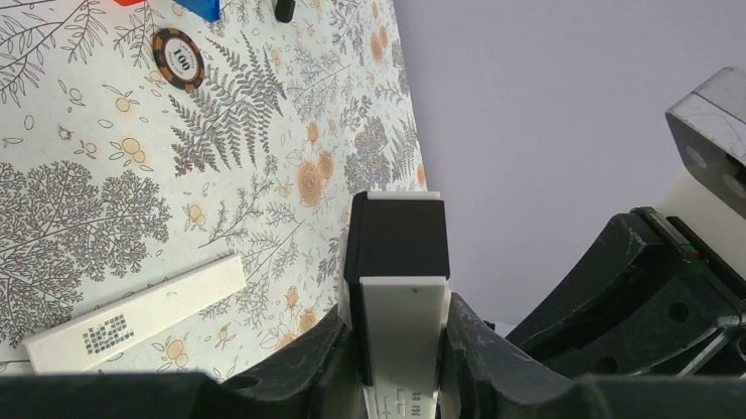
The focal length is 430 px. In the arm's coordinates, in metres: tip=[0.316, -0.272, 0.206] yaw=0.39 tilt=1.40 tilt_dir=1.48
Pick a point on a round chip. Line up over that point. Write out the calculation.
Round chip: pixel (177, 55)
Where the gripper would land: (45, 308)
Error right in the picture ~ 0.050 m
Error up in the picture ~ 0.173 m
Picture right, in the arm's axes = (cos(yaw), sin(yaw)) = (cos(0.39), sin(0.39)) = (0.925, 0.380)
Picture up, in the arm's axes = (-sin(yaw), cos(yaw)) = (-0.380, 0.925)
Move = error right * picture right + error up * picture up = 0.050 * (0.925, 0.380) + 0.173 * (-0.380, 0.925) = (-0.019, 0.179) m
Goal = tip + move = (0.316, -0.272) + (-0.019, 0.179) = (0.297, -0.093) m
Length of the move = sqrt((-0.019)**2 + 0.179**2) = 0.180 m
Lined up before the move (within 0.02 m)? 0.180 >= 0.02, so no
